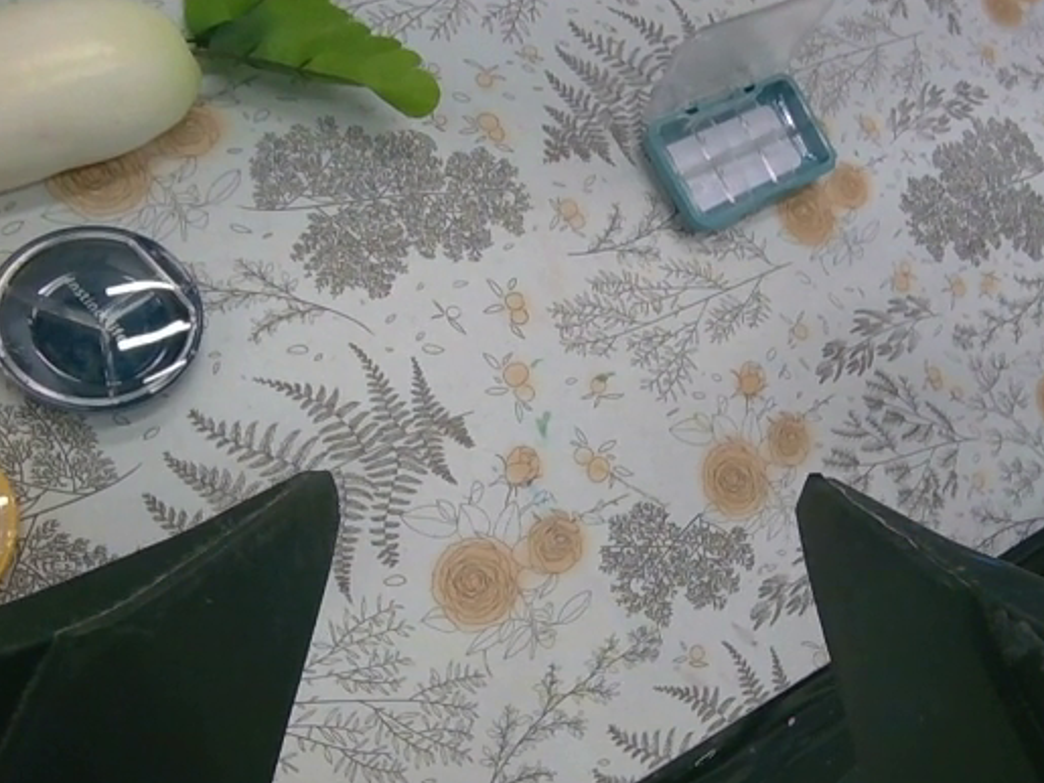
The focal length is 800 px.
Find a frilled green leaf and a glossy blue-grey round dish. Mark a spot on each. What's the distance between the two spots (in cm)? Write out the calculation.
Frilled green leaf: at (309, 17), depth ≈ 34.7 cm
Glossy blue-grey round dish: at (92, 315), depth ≈ 30.4 cm
Difference across the image ≈ 15.2 cm
Depth difference = 34.7 - 30.4 = 4.3 cm
Distance = √(difference across the image² + depth difference²) = √(15.2² + 4.3²) = 15.8 cm
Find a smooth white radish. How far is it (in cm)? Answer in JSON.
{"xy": [45, 88], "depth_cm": 28.5}
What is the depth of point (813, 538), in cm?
14.2
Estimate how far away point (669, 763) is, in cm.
37.3
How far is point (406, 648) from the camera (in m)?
0.338
